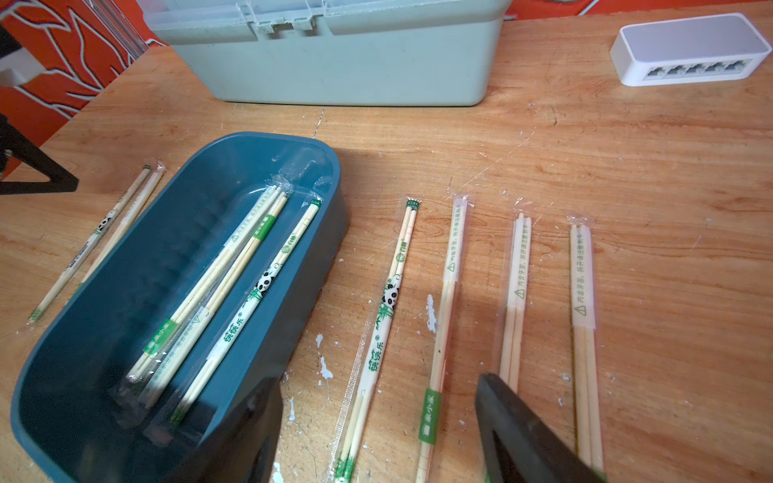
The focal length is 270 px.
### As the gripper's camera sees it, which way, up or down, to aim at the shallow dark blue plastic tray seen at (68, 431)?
down

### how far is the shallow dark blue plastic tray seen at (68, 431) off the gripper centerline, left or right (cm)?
left 20.0 cm

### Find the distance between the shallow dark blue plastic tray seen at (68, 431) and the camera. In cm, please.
roughly 17.3 cm

